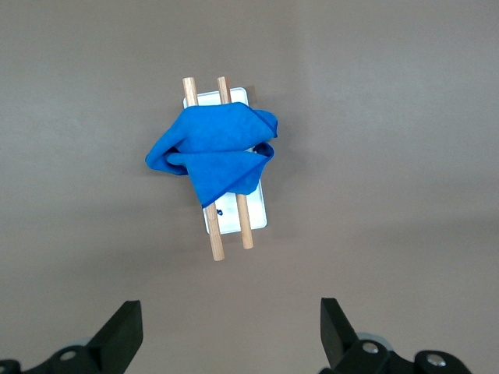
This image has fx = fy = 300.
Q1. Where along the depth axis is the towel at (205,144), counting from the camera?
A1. ~37.2 cm

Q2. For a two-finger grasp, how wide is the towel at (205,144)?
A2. ~13.2 cm

